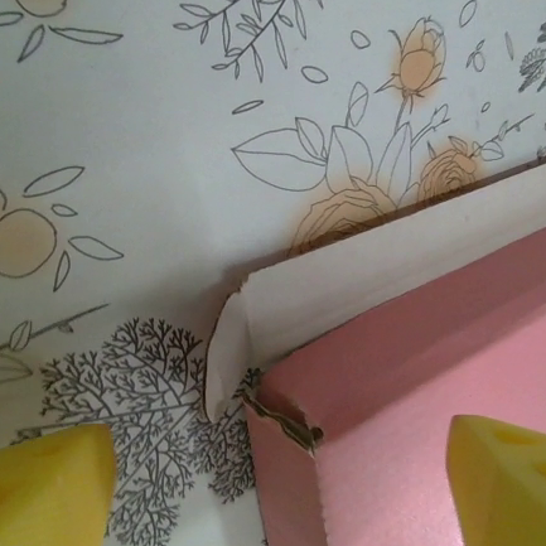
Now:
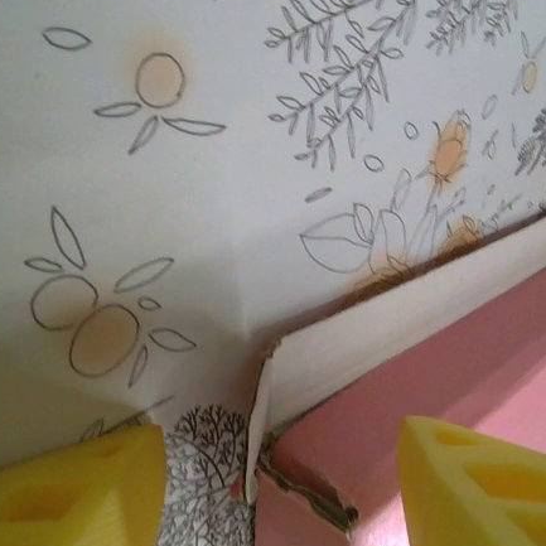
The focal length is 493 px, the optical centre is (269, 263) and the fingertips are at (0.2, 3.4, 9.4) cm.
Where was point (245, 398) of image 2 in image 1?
[196, 318]
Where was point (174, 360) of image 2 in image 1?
[101, 268]
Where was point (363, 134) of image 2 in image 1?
[296, 43]
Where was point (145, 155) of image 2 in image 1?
[36, 64]
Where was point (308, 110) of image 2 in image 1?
[221, 18]
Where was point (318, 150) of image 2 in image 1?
[240, 60]
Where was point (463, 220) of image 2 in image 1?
[450, 141]
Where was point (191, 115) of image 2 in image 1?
[81, 24]
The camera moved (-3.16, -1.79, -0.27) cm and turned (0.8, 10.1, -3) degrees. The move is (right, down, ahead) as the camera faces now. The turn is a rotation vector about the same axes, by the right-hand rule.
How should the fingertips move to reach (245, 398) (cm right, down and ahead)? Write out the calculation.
Same point in image 1: (196, 318)
Lens distortion: small
With the camera's turn undone = (196, 318) rotated by (-0.8, -10.1, 3) degrees = (101, 321)
Shift in x = 101 − 245 = -144 px
Pixels from centre = 101 − 269 = -168 px
Depth = (focal length × move right − pixels from centre × move ahead) ÷ shift = (493 × (-3.16) − (-168) × (-0.27)) ÷ (-144) = (-1557.88 − 45.36) ÷ (-144) = -1603.24 ÷ (-144) = 11.1 cm
Right of the camera = (x − centre x) × depth ÷ focal length = (245 − 269) × 11.1 ÷ 493 = -0.5 cm
Down from the camera = (y − centre y) × depth ÷ focal length = (398 − 263) × 11.1 ÷ 493 = 3.0 cm
Offset = (right, down, depth) − fingertips = (-0.5, 3.0, 11.1) − (0.2, 3.4, 9.4) = (-0.7, -0.4, 1.7) cm
Would the fingertips close on that exact spot? no
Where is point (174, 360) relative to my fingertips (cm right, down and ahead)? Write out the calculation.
Same point in image 1: (101, 268)
Lens distortion: small
With the camera's turn undone = (101, 268) rotated by (-0.8, -10.1, 3) degrees = (-4, 264)
Shift in x = -4 − 174 = -178 px
Pixels from centre = -4 − 269 = -273 px
Depth = (focal length × move right − pixels from centre × move ahead) ÷ shift = (493 × (-3.16) − (-273) × (-0.27)) ÷ (-178) = (-1557.88 − 73.71) ÷ (-178) = -1631.59 ÷ (-178) = 9.2 cm
Right of the camera = (x − centre x) × depth ÷ focal length = (174 − 269) × 9.2 ÷ 493 = -1.8 cm
Down from the camera = (y − centre y) × depth ÷ focal length = (360 − 263) × 9.2 ÷ 493 = 1.8 cm
Offset = (right, down, depth) − fingertips = (-1.8, 1.8, 9.2) − (0.2, 3.4, 9.4) = (-2.0, -1.6, -0.2) cm
Would the fingertips close on that exact spot? maybe
